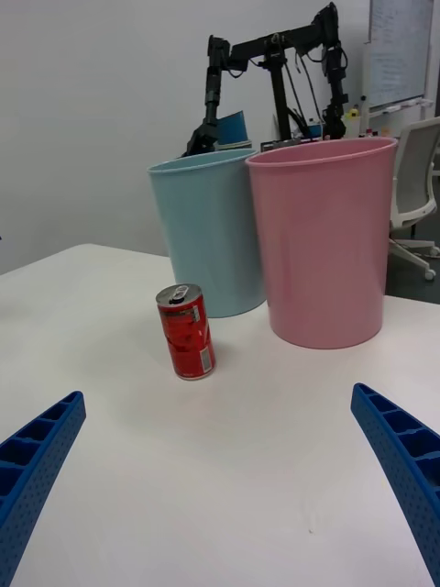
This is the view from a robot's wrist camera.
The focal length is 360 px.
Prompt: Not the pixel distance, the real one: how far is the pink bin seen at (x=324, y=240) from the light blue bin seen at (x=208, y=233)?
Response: 6.7 inches.

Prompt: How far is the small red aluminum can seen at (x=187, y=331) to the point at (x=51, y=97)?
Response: 57.4 inches.

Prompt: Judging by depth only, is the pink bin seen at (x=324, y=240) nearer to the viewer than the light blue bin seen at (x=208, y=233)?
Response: Yes.

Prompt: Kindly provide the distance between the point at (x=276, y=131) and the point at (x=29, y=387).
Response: 100.8 inches.

